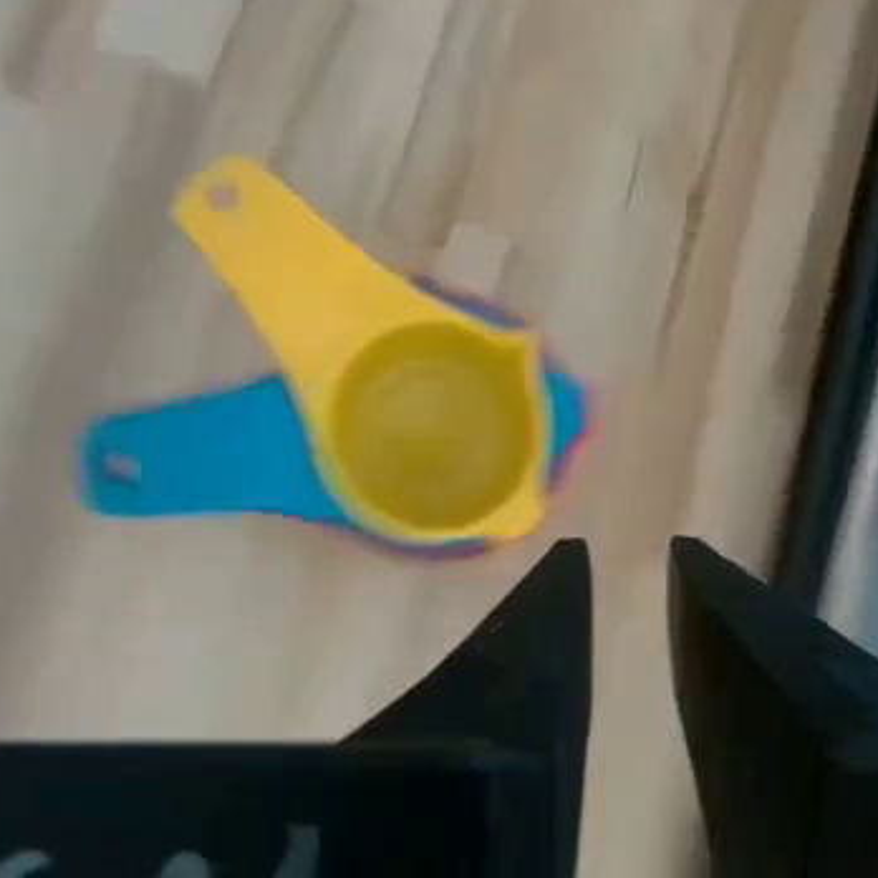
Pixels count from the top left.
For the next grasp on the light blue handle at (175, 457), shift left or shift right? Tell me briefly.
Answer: Left for the light blue handle at (175, 457).
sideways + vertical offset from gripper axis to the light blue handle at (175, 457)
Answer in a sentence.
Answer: It's 11.6 cm left and 3.2 cm down.
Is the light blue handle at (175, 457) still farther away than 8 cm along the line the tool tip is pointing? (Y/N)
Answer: Y.
